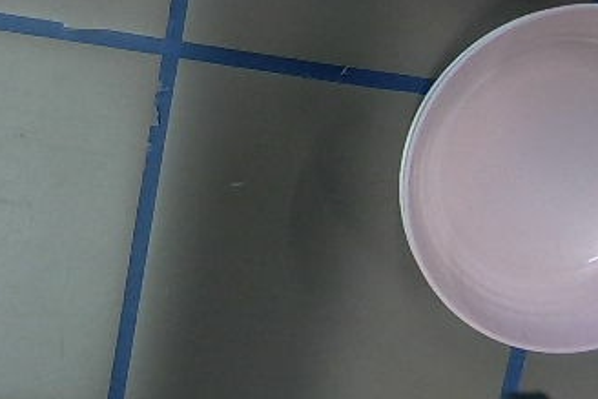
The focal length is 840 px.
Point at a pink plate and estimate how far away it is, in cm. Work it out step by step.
Location: (577, 173)
Edge pixels: (574, 4), (574, 352)
Size in pixels = 352 - 4 = 348 px
Actual size ≈ 20.3 cm
Distance = focal length * actual size / size in pixels = 840 * 20.3 / 348 = 49.0 cm
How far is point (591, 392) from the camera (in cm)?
52.5
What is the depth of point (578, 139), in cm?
49.7
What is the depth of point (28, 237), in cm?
50.8
